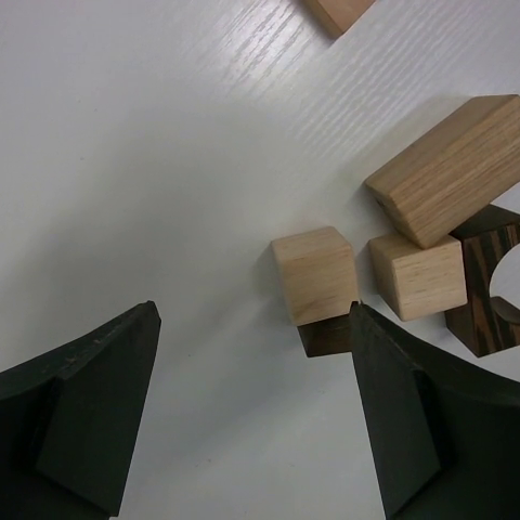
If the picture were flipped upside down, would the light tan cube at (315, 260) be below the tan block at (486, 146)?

no

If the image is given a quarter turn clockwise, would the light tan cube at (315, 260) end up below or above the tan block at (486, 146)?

above

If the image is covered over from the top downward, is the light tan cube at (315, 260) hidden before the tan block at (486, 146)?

no

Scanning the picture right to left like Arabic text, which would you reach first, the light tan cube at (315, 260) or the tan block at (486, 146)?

the tan block

